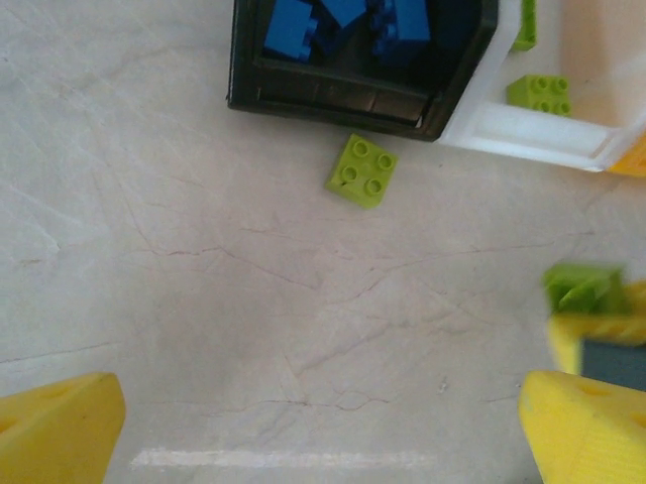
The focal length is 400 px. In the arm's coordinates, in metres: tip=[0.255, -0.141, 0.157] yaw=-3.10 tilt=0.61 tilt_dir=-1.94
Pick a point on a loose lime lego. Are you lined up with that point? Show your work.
Loose lime lego: at (361, 169)
Going straight down, the gripper lands at: (253, 328)
Gap right in the image ~ 0.059 m
Gap up in the image ~ 0.090 m
Image right, in the arm's axes = (cos(yaw), sin(yaw)) = (cos(-3.10), sin(-3.10)) = (-0.999, -0.042)
Image up, in the arm's axes = (-sin(yaw), cos(yaw)) = (0.042, -0.999)
Move = gap right * image right + gap up * image up = 0.059 * (-0.999, -0.042) + 0.090 * (0.042, -0.999) = (-0.055, -0.092) m
Goal = tip + move = (0.255, -0.141) + (-0.055, -0.092) = (0.200, -0.233) m
Distance to move = sqrt((-0.055)**2 + (-0.092)**2) = 0.107 m
Lined up (within 0.02 m)? 0.107 >= 0.02, so no
